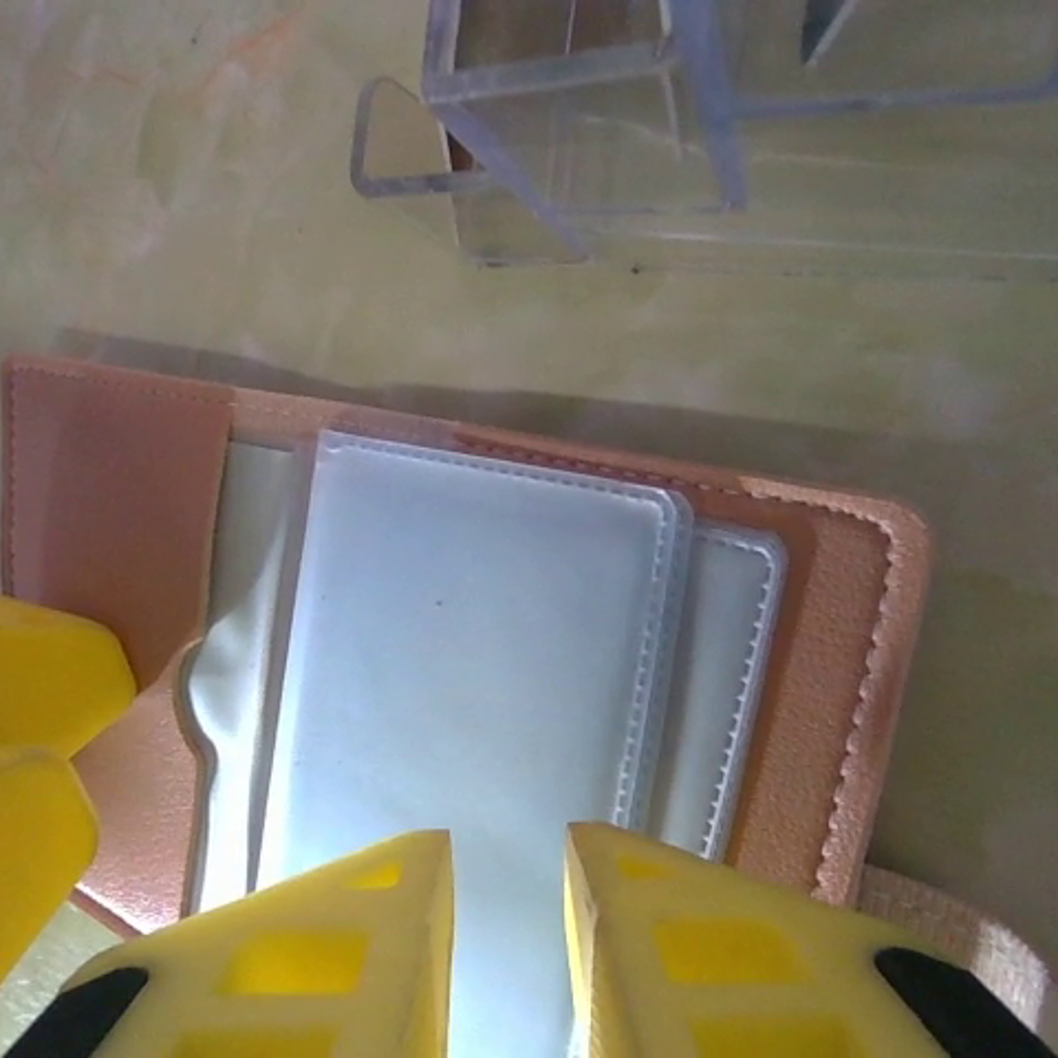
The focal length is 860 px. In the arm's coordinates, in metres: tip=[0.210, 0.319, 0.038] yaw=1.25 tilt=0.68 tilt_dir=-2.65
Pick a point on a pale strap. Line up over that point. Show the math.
Pale strap: at (973, 937)
Going straight down, the gripper lands at: (569, 825)
Gap right in the image ≈ 0.043 m
Gap up in the image ≈ -0.010 m
Image right, in the arm's axes = (cos(yaw), sin(yaw)) = (cos(1.25), sin(1.25)) = (0.315, 0.949)
Image up, in the arm's axes = (-sin(yaw), cos(yaw)) = (-0.949, 0.315)
Move = gap right × image right + gap up × image up = 0.043 × (0.315, 0.949) + (-0.010) × (-0.949, 0.315) = (0.023, 0.038) m
Target = tip + move = (0.210, 0.319) + (0.023, 0.038) = (0.233, 0.357) m
Distance to move = √(0.023² + 0.038²) = 0.044 m
Lined up already (within 0.02 m)? 0.044 ≥ 0.02, so no
